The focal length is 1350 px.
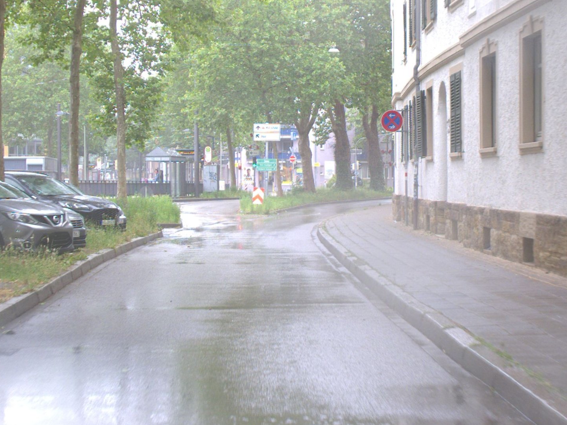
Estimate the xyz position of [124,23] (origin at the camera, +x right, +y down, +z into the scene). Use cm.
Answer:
(-549, -650, 4668)

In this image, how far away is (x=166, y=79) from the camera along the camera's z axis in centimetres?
4724

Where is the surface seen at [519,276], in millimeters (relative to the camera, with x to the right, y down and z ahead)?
(3152, 850, 18167)

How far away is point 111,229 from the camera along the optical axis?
27.5 m

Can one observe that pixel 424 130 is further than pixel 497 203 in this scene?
Yes

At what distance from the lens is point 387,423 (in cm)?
890

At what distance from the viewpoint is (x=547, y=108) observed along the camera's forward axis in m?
19.6

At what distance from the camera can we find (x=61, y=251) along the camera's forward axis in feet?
64.5

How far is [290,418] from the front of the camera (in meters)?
9.06

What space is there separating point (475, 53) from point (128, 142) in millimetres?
23745

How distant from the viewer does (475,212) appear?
25406 mm

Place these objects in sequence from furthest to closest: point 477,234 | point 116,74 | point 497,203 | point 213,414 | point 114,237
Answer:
1. point 116,74
2. point 114,237
3. point 477,234
4. point 497,203
5. point 213,414

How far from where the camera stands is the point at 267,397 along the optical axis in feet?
32.6

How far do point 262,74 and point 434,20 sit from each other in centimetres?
4046

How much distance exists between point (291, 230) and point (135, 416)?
59543 millimetres

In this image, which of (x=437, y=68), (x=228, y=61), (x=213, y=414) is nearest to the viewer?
(x=213, y=414)

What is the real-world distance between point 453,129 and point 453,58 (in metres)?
1.65

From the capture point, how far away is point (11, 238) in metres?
21.2

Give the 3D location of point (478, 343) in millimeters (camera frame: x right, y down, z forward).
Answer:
(1660, 1105, 11558)

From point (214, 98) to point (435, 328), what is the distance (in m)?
60.6

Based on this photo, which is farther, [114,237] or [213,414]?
[114,237]

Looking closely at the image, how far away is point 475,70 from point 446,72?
161 inches

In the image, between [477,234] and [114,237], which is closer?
[477,234]
